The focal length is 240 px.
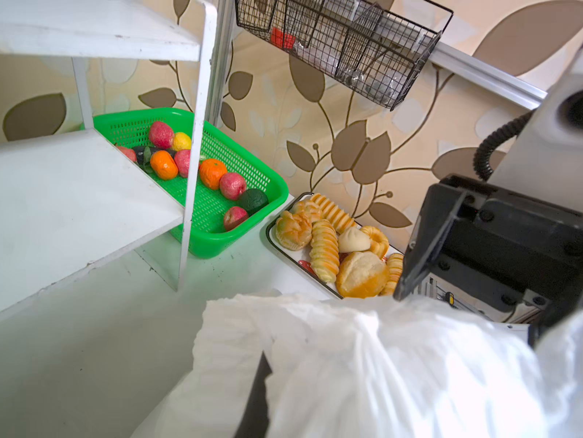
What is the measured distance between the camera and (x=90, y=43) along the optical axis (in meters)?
0.127

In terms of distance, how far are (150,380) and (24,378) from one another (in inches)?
5.11

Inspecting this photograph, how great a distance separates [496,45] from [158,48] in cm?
56.2

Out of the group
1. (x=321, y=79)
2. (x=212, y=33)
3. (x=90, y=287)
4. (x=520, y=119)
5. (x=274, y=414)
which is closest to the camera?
(x=274, y=414)

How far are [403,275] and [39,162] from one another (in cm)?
38.0

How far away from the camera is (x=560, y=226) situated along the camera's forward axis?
0.125 meters

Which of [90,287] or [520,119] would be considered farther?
[90,287]

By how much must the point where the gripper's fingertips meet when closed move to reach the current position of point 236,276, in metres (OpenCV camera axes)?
(-0.099, 0.049, 0.357)

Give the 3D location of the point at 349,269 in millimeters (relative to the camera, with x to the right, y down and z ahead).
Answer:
(119, 99, 511)

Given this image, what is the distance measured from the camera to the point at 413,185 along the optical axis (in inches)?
23.93

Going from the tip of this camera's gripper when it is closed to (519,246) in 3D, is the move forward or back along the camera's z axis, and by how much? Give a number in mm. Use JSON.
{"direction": "forward", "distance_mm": 49}

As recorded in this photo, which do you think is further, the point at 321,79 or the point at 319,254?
the point at 321,79

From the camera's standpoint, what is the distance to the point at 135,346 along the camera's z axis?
0.320 m

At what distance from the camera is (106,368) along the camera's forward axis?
294 millimetres

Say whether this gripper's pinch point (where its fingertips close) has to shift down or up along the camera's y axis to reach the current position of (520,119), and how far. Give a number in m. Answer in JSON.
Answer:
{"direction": "up", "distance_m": 0.102}

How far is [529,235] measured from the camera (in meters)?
0.134

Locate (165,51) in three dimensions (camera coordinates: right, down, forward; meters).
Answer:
(-0.088, -0.108, 0.165)

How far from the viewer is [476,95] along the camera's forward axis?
1.593 ft

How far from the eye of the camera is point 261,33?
49.9cm

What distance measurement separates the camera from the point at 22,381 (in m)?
0.259

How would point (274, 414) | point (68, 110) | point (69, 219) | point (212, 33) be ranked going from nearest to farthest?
point (274, 414)
point (212, 33)
point (69, 219)
point (68, 110)

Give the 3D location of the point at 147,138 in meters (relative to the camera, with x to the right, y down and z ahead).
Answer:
(-0.341, -0.178, 0.561)

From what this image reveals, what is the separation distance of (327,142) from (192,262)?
1.471 ft

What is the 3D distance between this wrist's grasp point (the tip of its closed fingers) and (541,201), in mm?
159

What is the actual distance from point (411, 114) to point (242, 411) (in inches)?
24.10

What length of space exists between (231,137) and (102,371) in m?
0.677

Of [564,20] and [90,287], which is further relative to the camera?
[564,20]
